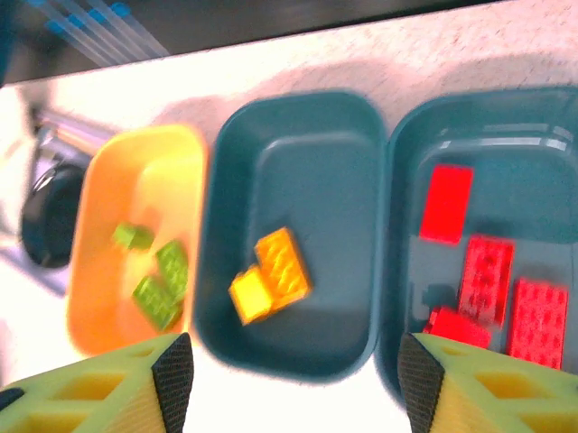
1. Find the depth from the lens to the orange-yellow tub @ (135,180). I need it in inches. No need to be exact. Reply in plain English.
The orange-yellow tub @ (135,180) has a depth from the camera of 17 inches.
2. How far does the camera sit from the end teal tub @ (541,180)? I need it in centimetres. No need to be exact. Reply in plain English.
From the lens, the end teal tub @ (541,180) is about 29 centimetres away.
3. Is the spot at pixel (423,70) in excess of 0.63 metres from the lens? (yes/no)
no
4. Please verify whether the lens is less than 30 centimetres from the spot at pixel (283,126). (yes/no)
no
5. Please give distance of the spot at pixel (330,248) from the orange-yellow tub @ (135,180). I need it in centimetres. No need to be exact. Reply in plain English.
The segment joining the spot at pixel (330,248) and the orange-yellow tub @ (135,180) has a length of 27 centimetres.
